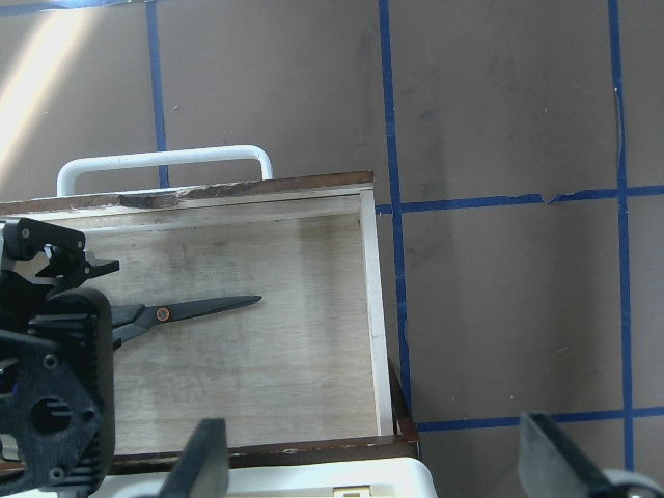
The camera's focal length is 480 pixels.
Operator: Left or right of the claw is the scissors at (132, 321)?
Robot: Left.
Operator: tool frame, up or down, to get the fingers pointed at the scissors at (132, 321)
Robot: For pointing at the scissors at (132, 321), the required vertical shift in the gripper's own frame is down.
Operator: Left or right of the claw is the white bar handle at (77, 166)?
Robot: Left.
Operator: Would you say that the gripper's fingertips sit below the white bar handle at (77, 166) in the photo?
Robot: Yes.
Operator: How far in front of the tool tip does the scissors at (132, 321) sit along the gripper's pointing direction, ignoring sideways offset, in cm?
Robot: Looks like 22.4 cm.
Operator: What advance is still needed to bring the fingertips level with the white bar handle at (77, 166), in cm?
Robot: About 21.4 cm along the axis.
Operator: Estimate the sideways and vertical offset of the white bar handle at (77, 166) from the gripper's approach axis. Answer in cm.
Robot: It's 20.9 cm left and 10.0 cm up in the gripper's frame.
